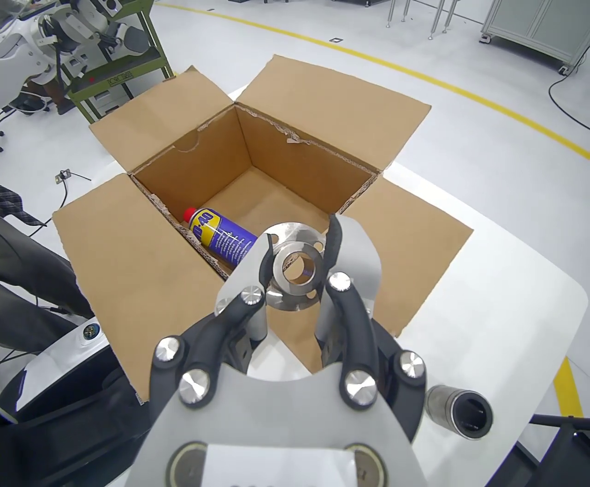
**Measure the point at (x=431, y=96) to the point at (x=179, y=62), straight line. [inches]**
approx. 98 in

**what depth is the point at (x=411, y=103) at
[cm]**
approx. 29 cm

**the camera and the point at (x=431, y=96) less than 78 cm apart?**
no

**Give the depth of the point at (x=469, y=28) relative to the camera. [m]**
approx. 2.19 m

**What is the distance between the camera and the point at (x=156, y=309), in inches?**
approx. 9 in

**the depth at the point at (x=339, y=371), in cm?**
approx. 6 cm

